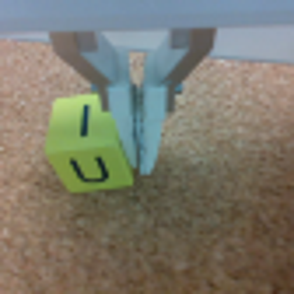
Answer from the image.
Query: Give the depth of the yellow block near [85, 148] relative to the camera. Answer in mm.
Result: It's 156mm away.
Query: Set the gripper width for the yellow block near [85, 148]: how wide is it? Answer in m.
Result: 0.032m or so.
